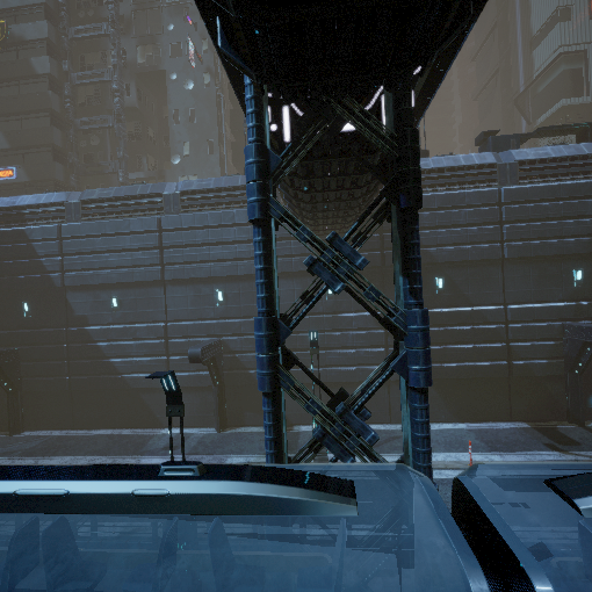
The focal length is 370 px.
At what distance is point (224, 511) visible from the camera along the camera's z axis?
3.54 m

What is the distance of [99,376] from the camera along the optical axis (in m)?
20.8

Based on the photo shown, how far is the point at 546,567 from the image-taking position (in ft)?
29.3

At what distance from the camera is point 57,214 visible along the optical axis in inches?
841

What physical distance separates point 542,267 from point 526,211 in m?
2.93

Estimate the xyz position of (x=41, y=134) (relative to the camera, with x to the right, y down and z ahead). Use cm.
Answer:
(-2186, -1383, 3110)

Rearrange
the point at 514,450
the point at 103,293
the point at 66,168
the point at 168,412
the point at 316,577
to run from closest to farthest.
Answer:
the point at 316,577
the point at 168,412
the point at 514,450
the point at 103,293
the point at 66,168

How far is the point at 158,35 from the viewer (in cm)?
3338

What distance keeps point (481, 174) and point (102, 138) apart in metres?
32.0

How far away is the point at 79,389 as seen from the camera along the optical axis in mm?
20847

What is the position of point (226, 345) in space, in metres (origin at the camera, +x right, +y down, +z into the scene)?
(-3.83, 2.72, 20.21)

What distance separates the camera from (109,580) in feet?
30.6

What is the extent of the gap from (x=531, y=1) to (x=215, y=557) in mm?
58133

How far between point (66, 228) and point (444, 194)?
20813 millimetres

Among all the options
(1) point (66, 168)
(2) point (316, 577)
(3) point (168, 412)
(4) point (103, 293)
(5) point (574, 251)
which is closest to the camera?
(2) point (316, 577)

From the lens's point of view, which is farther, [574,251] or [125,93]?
[125,93]

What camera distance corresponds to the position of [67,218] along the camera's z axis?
21304 millimetres

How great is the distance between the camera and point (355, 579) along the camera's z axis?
6449 mm

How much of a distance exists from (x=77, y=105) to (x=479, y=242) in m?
36.4

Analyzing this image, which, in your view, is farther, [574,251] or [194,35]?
[194,35]

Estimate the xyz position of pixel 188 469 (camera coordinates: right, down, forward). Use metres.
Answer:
(-1.12, 1.80, 3.80)

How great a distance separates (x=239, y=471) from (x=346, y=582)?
4.35 meters

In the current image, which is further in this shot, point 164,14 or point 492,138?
point 164,14
